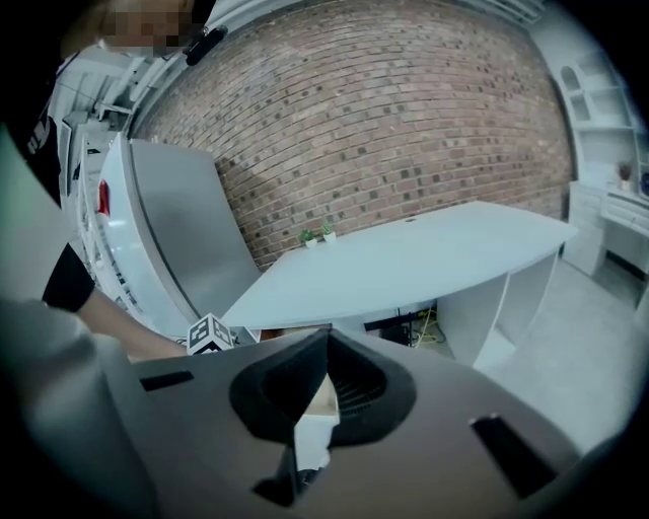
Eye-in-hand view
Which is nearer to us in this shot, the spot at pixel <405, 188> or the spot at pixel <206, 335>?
spot at pixel <206, 335>
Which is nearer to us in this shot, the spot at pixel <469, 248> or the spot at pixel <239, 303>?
spot at pixel <469, 248>
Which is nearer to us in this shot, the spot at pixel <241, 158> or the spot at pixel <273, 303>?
spot at pixel <273, 303>
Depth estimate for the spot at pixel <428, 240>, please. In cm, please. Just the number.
44.9
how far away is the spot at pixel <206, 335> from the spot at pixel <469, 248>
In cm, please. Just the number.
62.1
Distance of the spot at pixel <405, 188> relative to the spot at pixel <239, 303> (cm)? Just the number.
91.3
